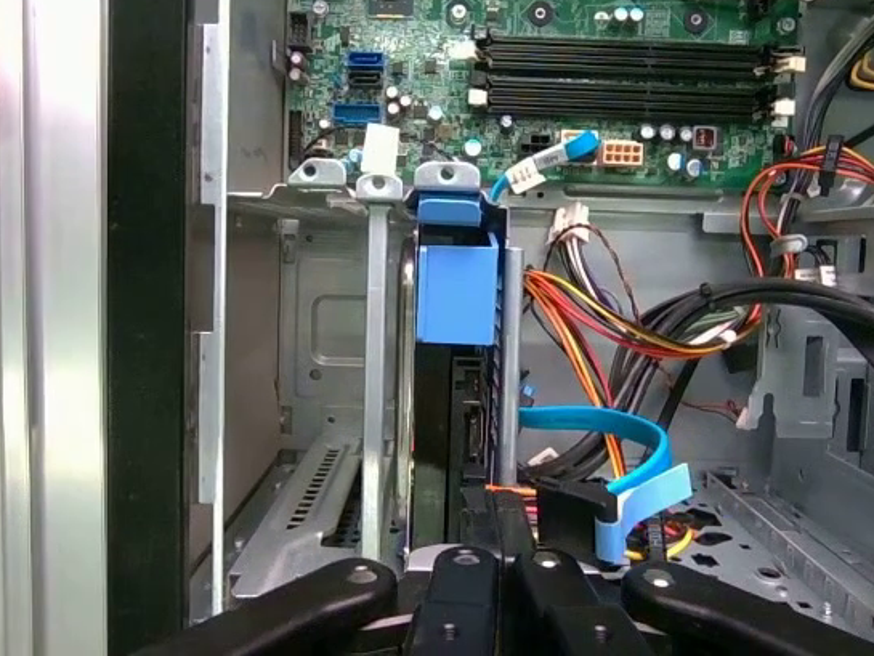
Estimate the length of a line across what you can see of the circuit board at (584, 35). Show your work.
True size ≈ 24.2 cm
Edge pixels: (292, 27), (795, 41)
Apparent size = √((795 - 292)² + (41 - 27)²) = 503 px
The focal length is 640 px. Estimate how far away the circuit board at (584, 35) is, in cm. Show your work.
Depth = focal length · true size / apparent size = 640 · 24.2 / 503 = 30.8 cm
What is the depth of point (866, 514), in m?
0.251
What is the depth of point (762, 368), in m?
0.269
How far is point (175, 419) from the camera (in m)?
0.155
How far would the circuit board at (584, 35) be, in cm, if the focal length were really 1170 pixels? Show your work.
Depth = focal length · true size / apparent size = 1170 · 24.2 / 503 = 56.3 cm
